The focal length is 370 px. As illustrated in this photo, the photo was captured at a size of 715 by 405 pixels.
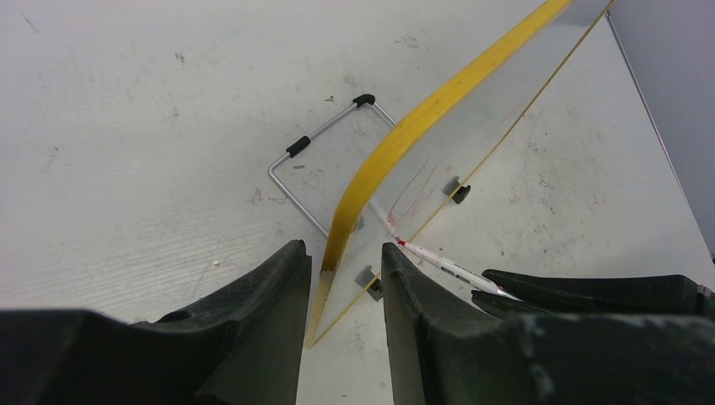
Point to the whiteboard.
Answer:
(472, 126)

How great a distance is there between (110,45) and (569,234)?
23.35 inches

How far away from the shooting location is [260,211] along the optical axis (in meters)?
0.349

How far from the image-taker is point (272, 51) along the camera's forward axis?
396mm

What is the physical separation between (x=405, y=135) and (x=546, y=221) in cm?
50.9

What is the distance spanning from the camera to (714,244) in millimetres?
699

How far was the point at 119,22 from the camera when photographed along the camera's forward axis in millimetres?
339

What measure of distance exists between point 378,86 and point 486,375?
0.438 m

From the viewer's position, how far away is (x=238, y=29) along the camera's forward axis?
386 mm

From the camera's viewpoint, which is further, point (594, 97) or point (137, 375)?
point (594, 97)

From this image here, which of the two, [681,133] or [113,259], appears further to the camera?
[681,133]

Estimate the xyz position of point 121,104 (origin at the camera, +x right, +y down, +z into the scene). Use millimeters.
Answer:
(-208, -92, 322)

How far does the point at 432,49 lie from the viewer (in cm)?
49.7

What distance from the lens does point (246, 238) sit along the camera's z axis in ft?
1.107

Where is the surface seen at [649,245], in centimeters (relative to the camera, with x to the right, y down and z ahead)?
(48.2, 6.4, 59.0)

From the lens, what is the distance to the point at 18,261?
26.7 cm

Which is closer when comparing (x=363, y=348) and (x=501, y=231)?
(x=363, y=348)

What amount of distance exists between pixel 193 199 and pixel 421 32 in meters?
0.371
